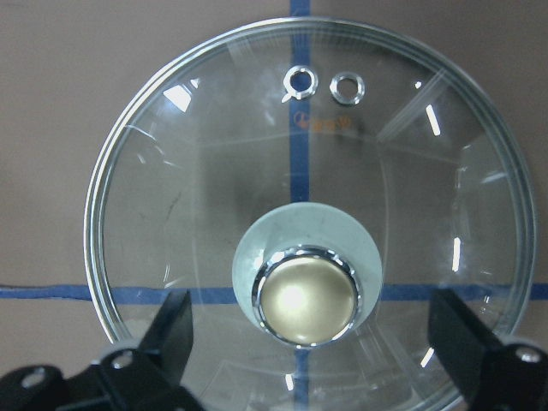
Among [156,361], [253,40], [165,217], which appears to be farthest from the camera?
[165,217]

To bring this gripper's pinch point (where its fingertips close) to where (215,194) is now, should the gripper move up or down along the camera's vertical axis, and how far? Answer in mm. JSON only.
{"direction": "up", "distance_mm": 44}

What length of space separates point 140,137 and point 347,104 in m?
0.11

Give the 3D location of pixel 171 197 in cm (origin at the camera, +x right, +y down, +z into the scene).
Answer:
(-5.9, -0.4, 21.5)

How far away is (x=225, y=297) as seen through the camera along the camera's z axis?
0.23m

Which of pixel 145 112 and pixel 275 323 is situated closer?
pixel 275 323

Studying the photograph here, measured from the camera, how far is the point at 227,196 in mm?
214

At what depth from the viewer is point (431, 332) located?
0.469 ft

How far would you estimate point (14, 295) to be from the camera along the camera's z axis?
23.1cm

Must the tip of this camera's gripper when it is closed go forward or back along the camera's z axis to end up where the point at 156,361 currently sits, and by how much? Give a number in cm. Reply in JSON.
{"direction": "back", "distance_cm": 5.1}

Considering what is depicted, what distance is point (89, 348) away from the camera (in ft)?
0.78

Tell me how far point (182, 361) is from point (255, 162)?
0.358 feet

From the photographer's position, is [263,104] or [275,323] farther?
[263,104]

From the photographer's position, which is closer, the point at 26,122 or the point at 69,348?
the point at 26,122

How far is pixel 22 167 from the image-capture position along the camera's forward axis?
0.22 m

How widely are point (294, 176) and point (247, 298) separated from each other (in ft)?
0.23

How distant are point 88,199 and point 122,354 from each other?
0.14 meters

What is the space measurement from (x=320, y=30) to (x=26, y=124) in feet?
0.53

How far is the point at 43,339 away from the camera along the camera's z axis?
237 millimetres

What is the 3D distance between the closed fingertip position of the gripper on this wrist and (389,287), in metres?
0.08

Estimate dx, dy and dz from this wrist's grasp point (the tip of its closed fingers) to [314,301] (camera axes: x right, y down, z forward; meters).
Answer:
(0.002, 0.000, 0.000)

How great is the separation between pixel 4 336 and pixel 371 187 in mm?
230

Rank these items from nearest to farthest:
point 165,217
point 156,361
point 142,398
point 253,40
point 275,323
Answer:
point 142,398 → point 156,361 → point 275,323 → point 253,40 → point 165,217

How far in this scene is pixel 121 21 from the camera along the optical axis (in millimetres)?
199

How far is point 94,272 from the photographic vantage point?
0.22 meters

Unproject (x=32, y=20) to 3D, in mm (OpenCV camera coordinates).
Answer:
(-125, -92, 201)

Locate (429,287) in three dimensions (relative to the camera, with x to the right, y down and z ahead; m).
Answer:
(0.081, 0.046, 0.219)
